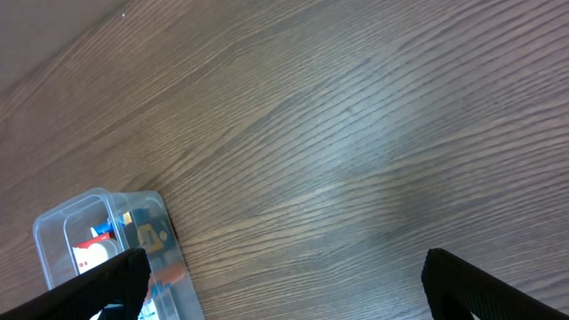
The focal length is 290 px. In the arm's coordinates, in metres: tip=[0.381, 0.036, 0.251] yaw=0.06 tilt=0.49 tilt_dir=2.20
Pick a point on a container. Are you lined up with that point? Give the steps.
Container: at (133, 210)
Going straight down, the gripper lands at: (343, 184)
Offset right in the image ≈ -0.253 m
Offset up in the image ≈ -0.036 m
Image right, in the arm's axes = (cos(yaw), sin(yaw)) = (cos(0.06), sin(0.06)) = (0.998, 0.060)
Image up, in the arm's axes = (-sin(yaw), cos(yaw)) = (-0.060, 0.998)
Move = offset right · image right + offset up · image up = -0.253 · (0.998, 0.060) + (-0.036) · (-0.060, 0.998) = (-0.250, -0.051) m
Target = tip + move = (0.381, 0.036) + (-0.250, -0.051) = (0.131, -0.015) m
Distance to move = √((-0.250)² + (-0.051)²) = 0.255 m
Lined up (within 0.02 m)? 0.255 ≥ 0.02, so no
